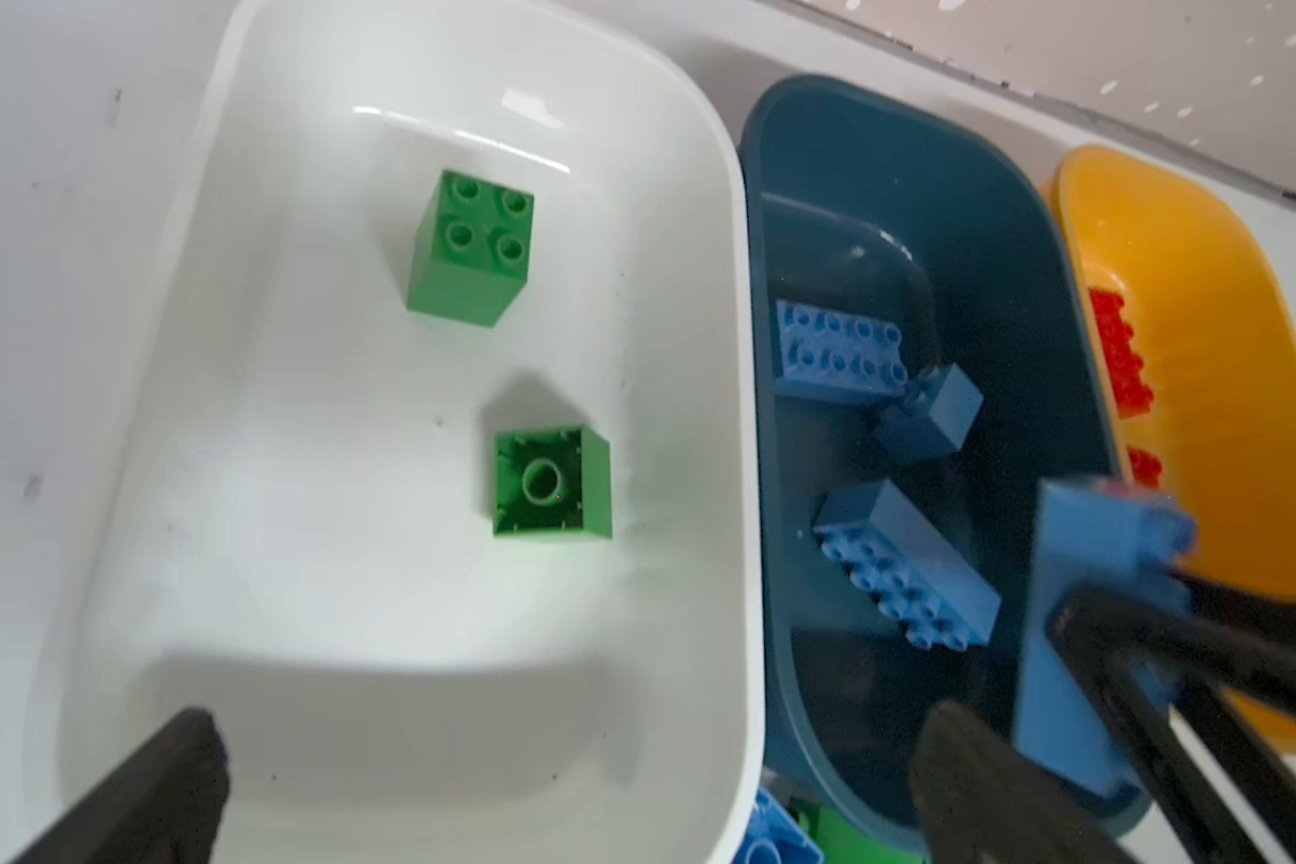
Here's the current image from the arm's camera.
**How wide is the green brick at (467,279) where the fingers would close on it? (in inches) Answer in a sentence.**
The span of the green brick at (467,279) from edge to edge is 1.4 in.

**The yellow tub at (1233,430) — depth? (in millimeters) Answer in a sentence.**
From the lens, the yellow tub at (1233,430) is about 373 mm away.

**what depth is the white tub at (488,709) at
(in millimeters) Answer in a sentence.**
The camera sees the white tub at (488,709) at a depth of 221 mm.

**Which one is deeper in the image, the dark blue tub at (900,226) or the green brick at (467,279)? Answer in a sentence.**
In this photo, of the green brick at (467,279) and the dark blue tub at (900,226), the more distant one is the dark blue tub.

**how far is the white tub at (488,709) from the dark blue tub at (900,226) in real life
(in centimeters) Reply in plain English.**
Straight-line distance, the dark blue tub at (900,226) to the white tub at (488,709): 27.3 cm.

